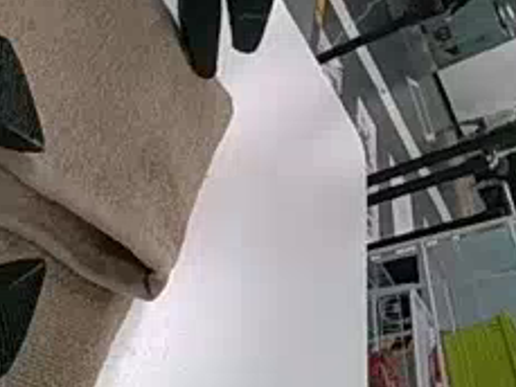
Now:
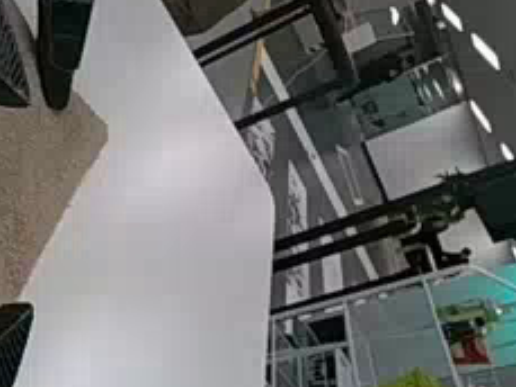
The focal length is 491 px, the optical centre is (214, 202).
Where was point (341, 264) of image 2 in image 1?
[411, 204]
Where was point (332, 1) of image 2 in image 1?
out of view
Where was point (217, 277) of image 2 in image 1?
[322, 234]
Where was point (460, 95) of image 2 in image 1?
out of view
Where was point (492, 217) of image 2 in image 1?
out of view
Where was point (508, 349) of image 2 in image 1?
out of view
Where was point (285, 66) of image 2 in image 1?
out of view
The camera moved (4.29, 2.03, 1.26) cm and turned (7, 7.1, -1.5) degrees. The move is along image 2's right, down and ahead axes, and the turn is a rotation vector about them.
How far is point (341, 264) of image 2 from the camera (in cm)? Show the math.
Match in image 1: (411, 204)
Lens distortion: small
Without the rotation = (411, 204) rotated by (-7, -7.1, 1.5) degrees = (344, 267)
Shift in x = 344 - 341 = 3 px, too small to triangulate
Depth ≈ 523.5 cm
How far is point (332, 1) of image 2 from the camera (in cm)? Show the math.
Match in image 1: out of view, so can't triangulate
Depth ≈ 178.0 cm
